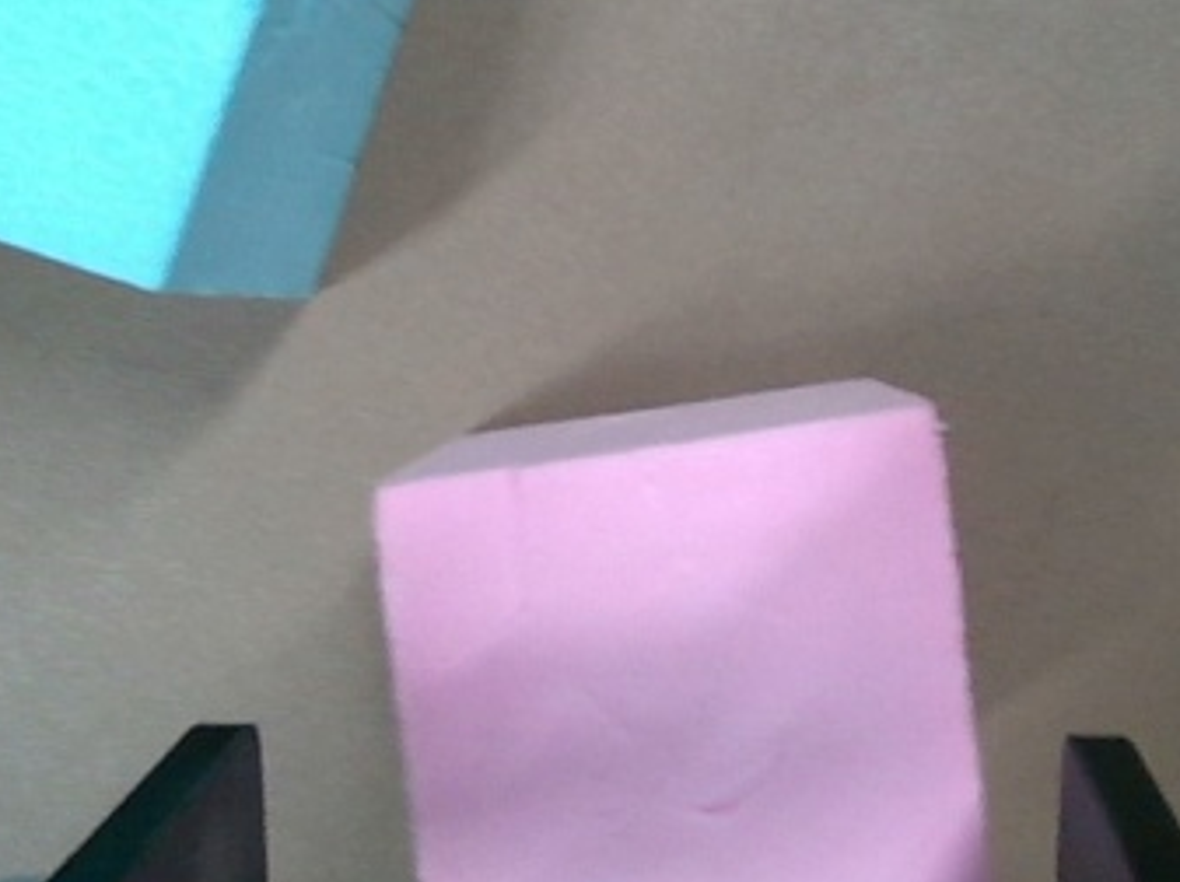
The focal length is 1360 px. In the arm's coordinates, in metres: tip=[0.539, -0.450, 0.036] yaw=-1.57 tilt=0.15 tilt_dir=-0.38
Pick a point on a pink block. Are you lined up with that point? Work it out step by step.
Pink block: at (681, 694)
Going straight down, the gripper lands at: (664, 804)
Gap right in the image ≈ 0.003 m
Gap up in the image ≈ 0.017 m
Image right, in the arm's axes = (cos(yaw), sin(yaw)) = (cos(-1.57), sin(-1.57)) = (0.001, -1.000)
Image up, in the arm's axes = (-sin(yaw), cos(yaw)) = (1.000, 0.001)
Move = gap right × image right + gap up × image up = 0.003 × (0.001, -1.000) + 0.017 × (1.000, 0.001) = (0.017, -0.003) m
New position = tip + move = (0.539, -0.450) + (0.017, -0.003) = (0.556, -0.453) m
Length of the move = √(0.017² + (-0.003)²) = 0.017 m
Lined up (within 0.02 m)? 0.017 < 0.02, so yes
